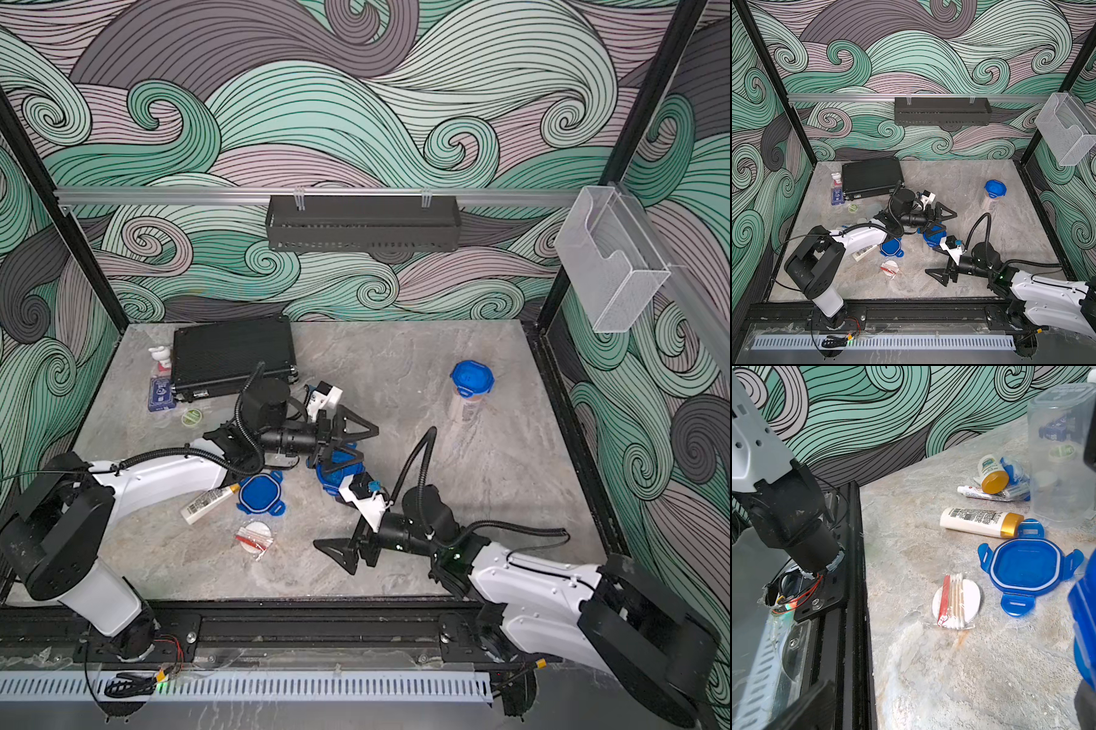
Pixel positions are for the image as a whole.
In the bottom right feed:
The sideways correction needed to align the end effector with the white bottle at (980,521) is 4.0 cm to the right.
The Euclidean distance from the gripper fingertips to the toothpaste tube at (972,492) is 36.2 cm.
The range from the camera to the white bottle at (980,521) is 34.2 cm.
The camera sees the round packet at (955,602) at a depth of 28.3 cm.
